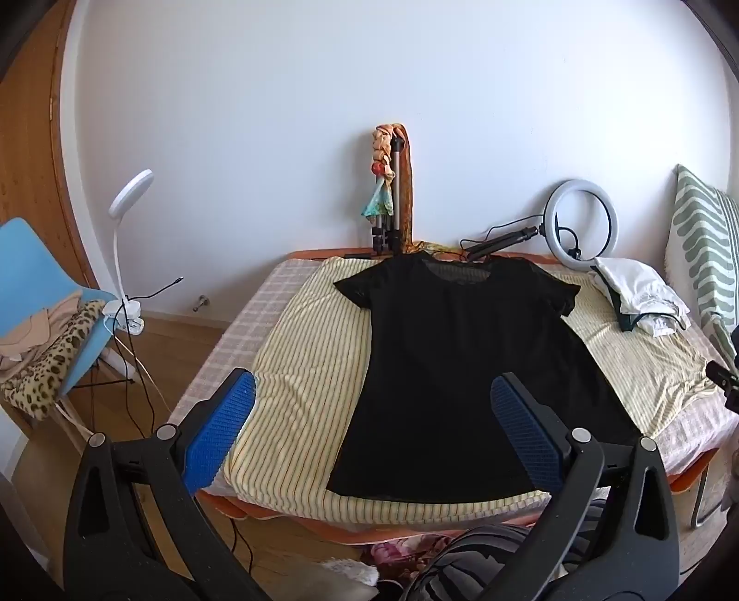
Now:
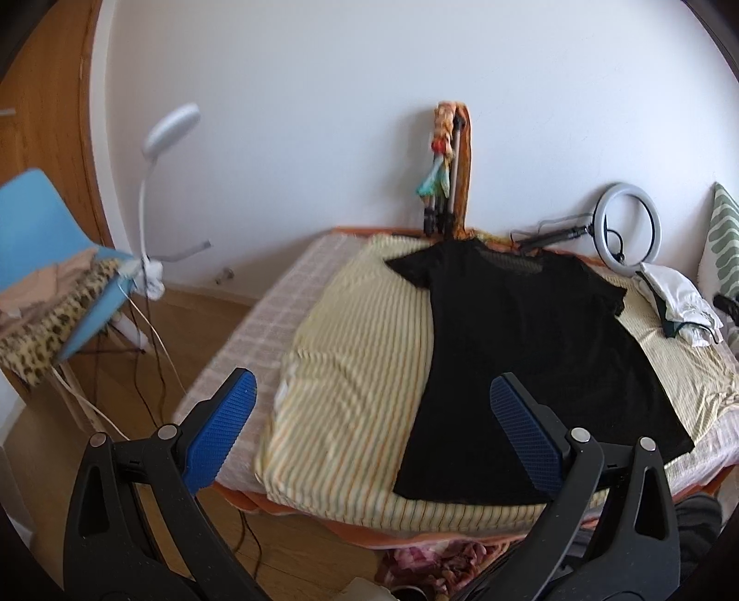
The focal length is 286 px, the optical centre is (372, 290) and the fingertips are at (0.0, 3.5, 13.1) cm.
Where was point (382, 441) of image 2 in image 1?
[321, 447]
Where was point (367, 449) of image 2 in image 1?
[309, 454]
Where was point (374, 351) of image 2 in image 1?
[318, 370]
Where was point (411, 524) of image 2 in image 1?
[349, 517]
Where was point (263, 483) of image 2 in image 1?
[232, 485]
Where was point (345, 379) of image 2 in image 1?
[293, 396]
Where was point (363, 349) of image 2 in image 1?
[309, 368]
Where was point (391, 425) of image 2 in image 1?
[329, 433]
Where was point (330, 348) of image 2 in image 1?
[281, 369]
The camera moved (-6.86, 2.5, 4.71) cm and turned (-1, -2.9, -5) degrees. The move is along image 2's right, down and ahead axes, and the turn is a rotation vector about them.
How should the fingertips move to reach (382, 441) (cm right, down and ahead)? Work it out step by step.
Match in image 1: (321, 447)
Lens distortion: too large to triangulate
Depth by eye ≈ 25.1 cm
Right of the camera ≈ 1.0 cm
Down from the camera ≈ 14.7 cm
Offset = (right, down, depth) - fingertips = (1.0, 14.7, 25.1) - (0.0, 3.5, 13.1) = (1.0, 11.2, 12.0) cm
If I closed now, would that point be between the fingertips? no
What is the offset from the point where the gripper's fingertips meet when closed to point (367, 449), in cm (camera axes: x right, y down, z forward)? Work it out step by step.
Match in image 1: (309, 454)
Lens distortion: too large to triangulate
Depth by eye ≈ 24.3 cm
Right of the camera ≈ -0.4 cm
Down from the camera ≈ 15.1 cm
Offset = (right, down, depth) - fingertips = (-0.4, 15.1, 24.3) - (0.0, 3.5, 13.1) = (-0.4, 11.6, 11.2) cm
If I closed now, would that point be between the fingertips? no
